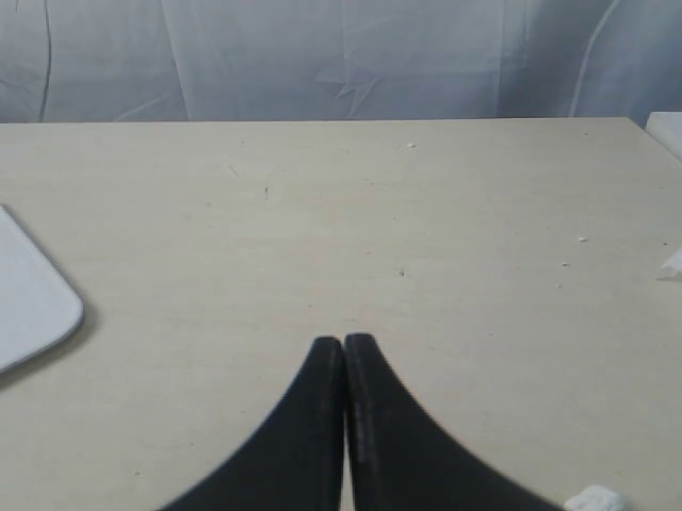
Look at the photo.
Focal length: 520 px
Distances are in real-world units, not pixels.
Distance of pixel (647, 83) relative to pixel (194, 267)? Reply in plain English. Just about 63.5 centimeters.
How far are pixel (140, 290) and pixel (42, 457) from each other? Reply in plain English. I get 13.6 centimeters.
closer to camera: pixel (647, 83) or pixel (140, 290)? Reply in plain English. The nearer one is pixel (140, 290).
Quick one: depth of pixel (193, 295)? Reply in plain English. 39.4 centimeters.
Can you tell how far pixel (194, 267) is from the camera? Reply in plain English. It's 42.1 centimeters away.
